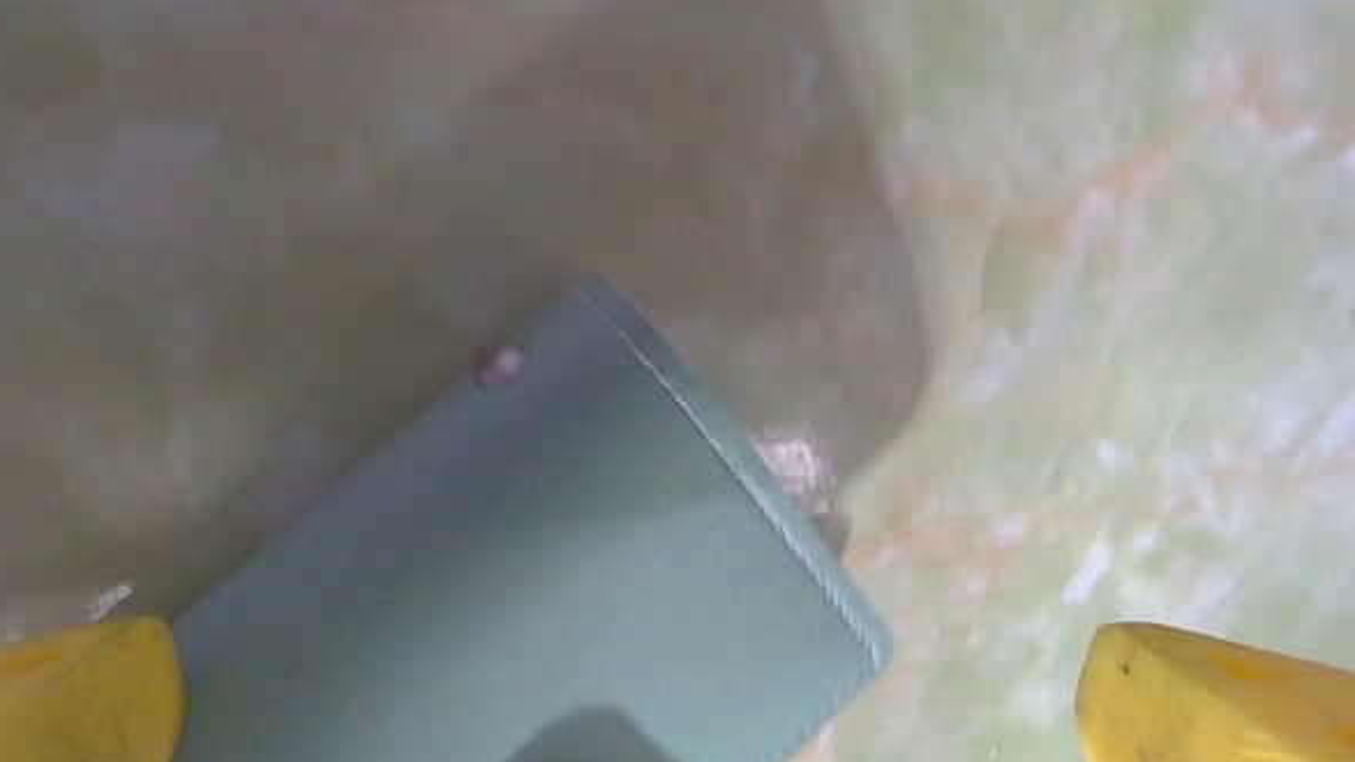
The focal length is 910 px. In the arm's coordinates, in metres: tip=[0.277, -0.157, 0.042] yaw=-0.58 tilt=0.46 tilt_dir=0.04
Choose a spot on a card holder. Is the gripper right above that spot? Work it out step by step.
Card holder: at (525, 652)
Where the gripper would land: (607, 584)
Error right in the image ≈ -0.010 m
Error up in the image ≈ -0.007 m
Image right, in the arm's axes = (cos(yaw), sin(yaw)) = (cos(-0.58), sin(-0.58)) = (0.836, -0.548)
Image up, in the arm's axes = (-sin(yaw), cos(yaw)) = (0.548, 0.836)
Move = error right · image right + error up · image up = -0.010 · (0.836, -0.548) + (-0.007) · (0.548, 0.836) = (-0.012, 0.000) m
Target = tip + move = (0.277, -0.157) + (-0.012, 0.000) = (0.265, -0.157) m
Distance to move = √((-0.012)² + 0.000²) = 0.012 m
Lined up (within 0.02 m)? 0.012 < 0.02, so yes
